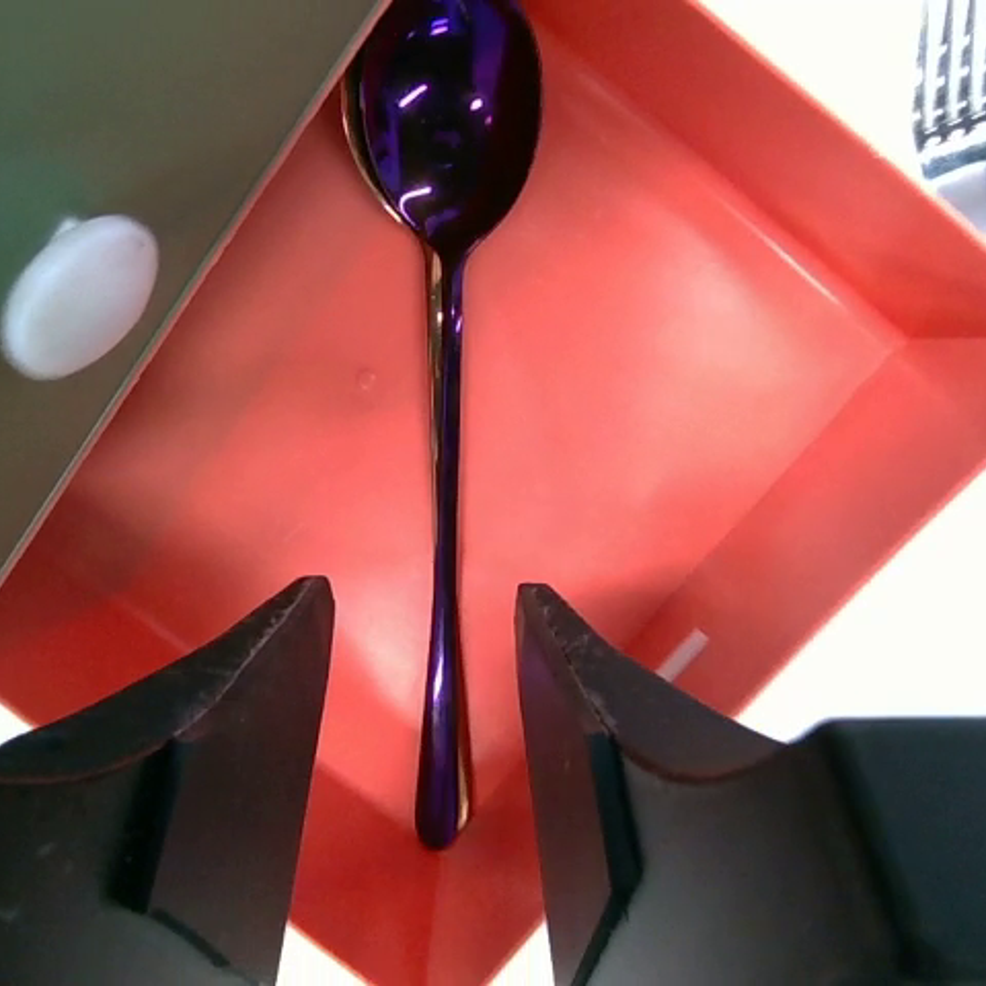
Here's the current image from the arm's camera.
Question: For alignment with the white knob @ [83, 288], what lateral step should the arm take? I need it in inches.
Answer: Maybe 1.4 inches left.

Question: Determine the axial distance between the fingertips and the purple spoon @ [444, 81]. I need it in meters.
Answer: About 0.095 meters, forward only.

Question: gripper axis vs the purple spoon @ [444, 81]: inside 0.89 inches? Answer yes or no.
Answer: No.

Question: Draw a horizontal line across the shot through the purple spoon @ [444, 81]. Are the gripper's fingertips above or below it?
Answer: In the shot, the gripper's fingertips are below the purple spoon @ [444, 81].

